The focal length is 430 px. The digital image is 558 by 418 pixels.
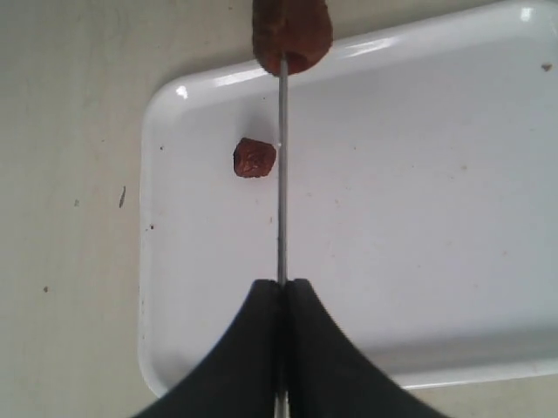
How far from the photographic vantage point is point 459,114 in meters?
0.240

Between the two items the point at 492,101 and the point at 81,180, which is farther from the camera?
the point at 81,180

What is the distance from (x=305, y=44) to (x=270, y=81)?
0.534 ft

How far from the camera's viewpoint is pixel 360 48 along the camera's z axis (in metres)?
0.263

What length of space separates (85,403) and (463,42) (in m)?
0.293

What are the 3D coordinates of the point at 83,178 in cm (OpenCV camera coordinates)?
(-12.8, -0.8, 28.4)

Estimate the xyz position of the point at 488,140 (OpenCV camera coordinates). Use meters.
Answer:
(0.113, -0.027, 0.232)

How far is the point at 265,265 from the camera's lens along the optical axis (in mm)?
235

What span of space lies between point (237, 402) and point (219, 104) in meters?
0.234

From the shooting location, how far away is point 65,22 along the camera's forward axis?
1.115 ft

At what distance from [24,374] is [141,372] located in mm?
72

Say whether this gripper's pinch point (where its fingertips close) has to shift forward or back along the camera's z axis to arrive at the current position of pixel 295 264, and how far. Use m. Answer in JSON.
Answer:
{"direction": "forward", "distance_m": 0.112}

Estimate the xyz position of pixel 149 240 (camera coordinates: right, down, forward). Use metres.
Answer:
(-0.075, 0.029, 0.251)

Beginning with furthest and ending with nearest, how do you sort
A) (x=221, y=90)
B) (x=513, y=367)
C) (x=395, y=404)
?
(x=221, y=90)
(x=513, y=367)
(x=395, y=404)

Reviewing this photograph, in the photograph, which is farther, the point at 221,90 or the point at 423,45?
the point at 221,90

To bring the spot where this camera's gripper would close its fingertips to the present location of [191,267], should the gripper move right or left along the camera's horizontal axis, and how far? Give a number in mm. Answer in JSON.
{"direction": "left", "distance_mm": 50}

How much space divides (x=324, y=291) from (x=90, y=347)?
0.135 m

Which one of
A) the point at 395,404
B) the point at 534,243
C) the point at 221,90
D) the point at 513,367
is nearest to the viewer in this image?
the point at 395,404

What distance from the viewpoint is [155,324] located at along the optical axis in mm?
235

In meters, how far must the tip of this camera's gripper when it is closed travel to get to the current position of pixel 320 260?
0.111

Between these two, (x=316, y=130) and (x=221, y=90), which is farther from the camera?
(x=221, y=90)

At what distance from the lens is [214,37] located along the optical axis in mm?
301

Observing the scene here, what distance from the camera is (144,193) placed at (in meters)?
0.261

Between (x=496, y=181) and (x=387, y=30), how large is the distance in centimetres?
11.0

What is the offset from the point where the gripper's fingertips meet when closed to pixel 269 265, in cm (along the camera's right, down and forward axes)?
(-0.6, 0.6, 11.4)

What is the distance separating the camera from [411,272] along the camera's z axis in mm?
217

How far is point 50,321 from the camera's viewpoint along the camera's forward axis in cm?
25.3
